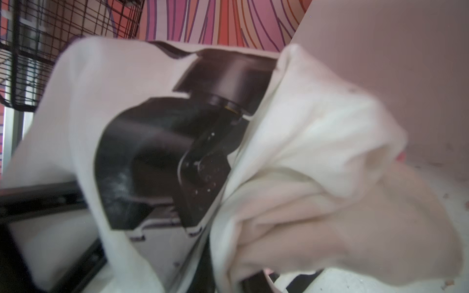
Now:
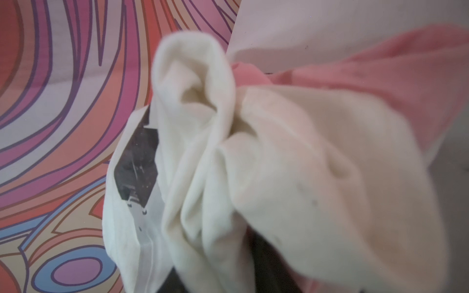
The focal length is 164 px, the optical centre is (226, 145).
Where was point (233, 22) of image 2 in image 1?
[285, 33]
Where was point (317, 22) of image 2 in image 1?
[356, 80]
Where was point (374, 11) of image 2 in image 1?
[391, 94]
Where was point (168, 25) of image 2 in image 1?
[234, 35]
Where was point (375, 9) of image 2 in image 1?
[392, 93]
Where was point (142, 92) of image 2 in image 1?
hidden
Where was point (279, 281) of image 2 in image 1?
on the gripper
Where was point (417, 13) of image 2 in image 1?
[410, 109]
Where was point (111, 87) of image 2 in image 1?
hidden
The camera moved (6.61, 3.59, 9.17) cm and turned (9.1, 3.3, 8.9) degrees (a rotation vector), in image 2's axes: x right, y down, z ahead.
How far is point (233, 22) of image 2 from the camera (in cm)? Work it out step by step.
In image 1: (285, 33)
Lens distortion: small, but non-square pixels can throw off triangulation
Depth by eye ≈ 33.4 cm
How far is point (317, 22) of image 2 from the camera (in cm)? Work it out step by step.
In image 1: (356, 80)
Lens distortion: small, but non-square pixels can throw off triangulation
Depth by eye ≈ 15.3 cm
